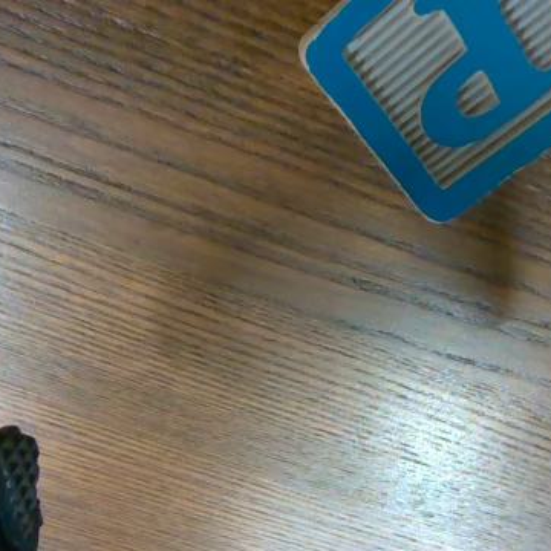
1. How much should the claw move across and up or down to aim at the blue-faced wooden letter cube located at column 466, row 81?
Move the gripper 23 mm to the right and 67 mm up.
